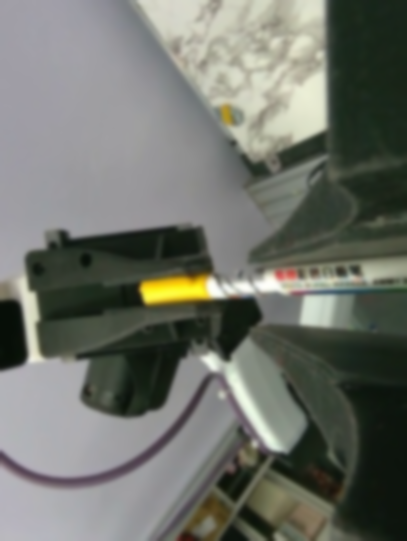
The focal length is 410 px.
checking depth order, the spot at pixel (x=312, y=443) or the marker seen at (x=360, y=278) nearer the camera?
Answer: The marker seen at (x=360, y=278).
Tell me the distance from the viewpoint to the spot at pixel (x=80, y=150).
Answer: 0.648 metres.
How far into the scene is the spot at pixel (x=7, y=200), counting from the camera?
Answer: 0.593 metres.
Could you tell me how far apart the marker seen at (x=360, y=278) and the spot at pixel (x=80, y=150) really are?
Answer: 0.614 metres.
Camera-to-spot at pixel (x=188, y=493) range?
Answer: 0.693 metres.
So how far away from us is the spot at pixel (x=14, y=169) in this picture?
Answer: 0.599 metres.
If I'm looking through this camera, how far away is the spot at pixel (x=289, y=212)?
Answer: 0.771 metres.
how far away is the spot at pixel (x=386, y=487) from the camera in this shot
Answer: 0.040 metres.
